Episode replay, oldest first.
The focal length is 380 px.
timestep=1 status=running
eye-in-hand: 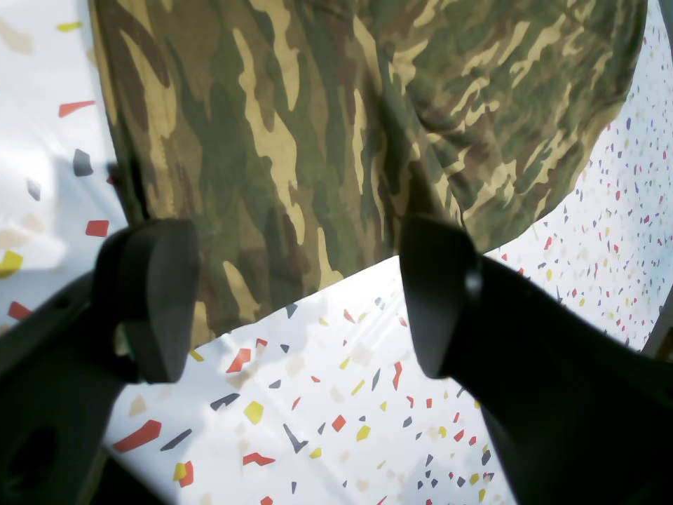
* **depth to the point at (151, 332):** 72 mm.
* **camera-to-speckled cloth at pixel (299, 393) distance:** 219 mm.
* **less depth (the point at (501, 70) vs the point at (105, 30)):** The point at (105, 30).
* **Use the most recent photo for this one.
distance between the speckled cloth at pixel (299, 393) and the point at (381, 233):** 107 mm.
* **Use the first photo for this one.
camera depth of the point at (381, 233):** 240 mm.
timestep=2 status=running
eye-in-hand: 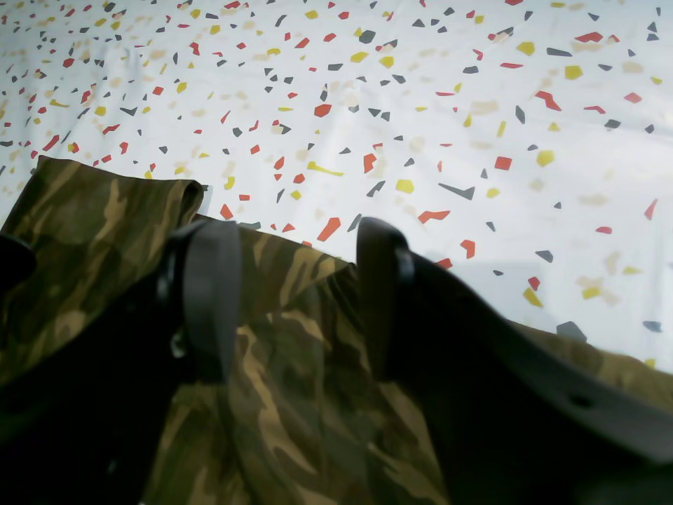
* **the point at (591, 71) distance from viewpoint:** 267 mm.
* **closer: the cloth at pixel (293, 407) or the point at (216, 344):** The point at (216, 344).
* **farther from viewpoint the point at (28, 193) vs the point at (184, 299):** The point at (28, 193).
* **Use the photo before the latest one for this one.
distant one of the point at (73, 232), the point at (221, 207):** The point at (221, 207).
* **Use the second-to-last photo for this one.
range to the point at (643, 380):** 58 mm.
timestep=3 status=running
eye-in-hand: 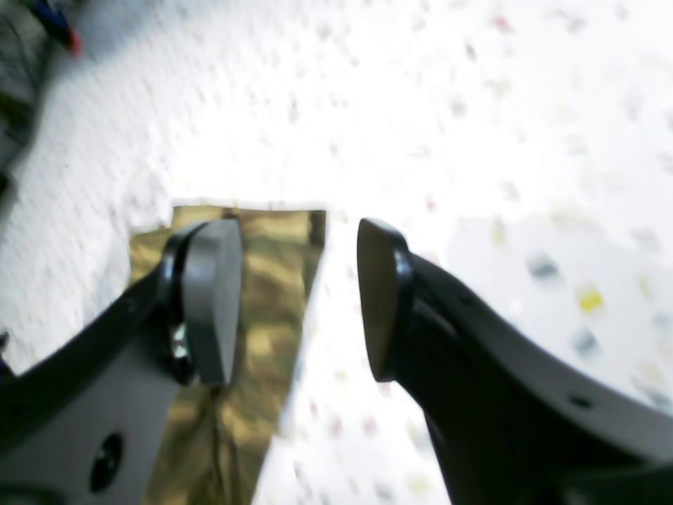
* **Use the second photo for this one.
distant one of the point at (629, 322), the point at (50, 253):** The point at (50, 253).
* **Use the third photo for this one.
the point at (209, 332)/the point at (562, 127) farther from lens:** The point at (562, 127).
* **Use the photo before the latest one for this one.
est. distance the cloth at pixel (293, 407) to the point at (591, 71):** 284 mm.
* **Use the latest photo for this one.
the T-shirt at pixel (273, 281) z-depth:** 264 mm.
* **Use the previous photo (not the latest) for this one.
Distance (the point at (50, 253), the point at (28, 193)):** 78 mm.
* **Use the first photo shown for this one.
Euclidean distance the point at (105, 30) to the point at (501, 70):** 280 mm.
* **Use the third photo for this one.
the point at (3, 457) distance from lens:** 40 mm.
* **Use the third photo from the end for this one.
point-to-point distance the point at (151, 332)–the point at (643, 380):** 80 mm.
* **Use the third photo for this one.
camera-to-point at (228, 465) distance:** 242 mm.
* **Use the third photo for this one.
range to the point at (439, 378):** 78 mm.
